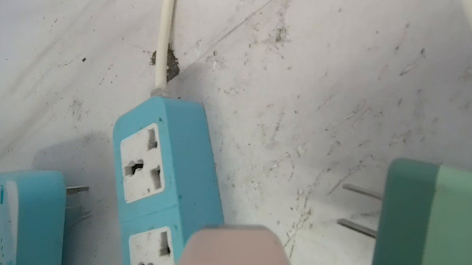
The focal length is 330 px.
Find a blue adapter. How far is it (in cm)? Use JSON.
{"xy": [163, 155], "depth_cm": 16.5}
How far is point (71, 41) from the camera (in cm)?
31.7
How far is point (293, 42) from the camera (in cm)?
16.1
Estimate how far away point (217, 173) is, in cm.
18.1
